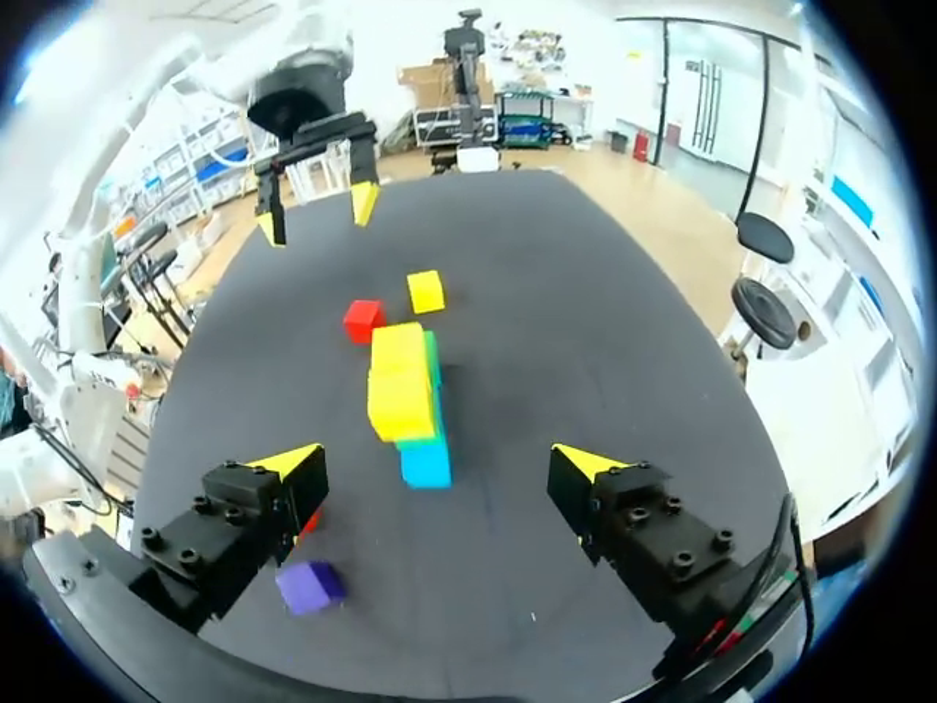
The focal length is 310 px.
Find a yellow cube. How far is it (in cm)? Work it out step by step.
Pixel: (425, 284)
Edges: (422, 273), (430, 310)
Span in the image = sqrt((430 - 422)**2 + (310 - 273)**2) = 38 px
Actual span ~ 3.9 cm
Depth = focal length * actual span / span in the image = 310 * 3.9 / 38 = 31.8 cm
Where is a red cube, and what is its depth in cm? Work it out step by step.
Pixel: (366, 314)
Edges: (365, 300), (365, 343)
Span in the image = 343 - 300 = 43 px
Actual span ~ 4.1 cm
Depth = focal length * actual span / span in the image = 310 * 4.1 / 43 = 29.6 cm
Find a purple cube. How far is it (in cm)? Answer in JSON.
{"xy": [311, 586], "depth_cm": 12.9}
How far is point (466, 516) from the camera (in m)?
0.187
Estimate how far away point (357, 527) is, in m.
0.184
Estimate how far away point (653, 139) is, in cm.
293.5
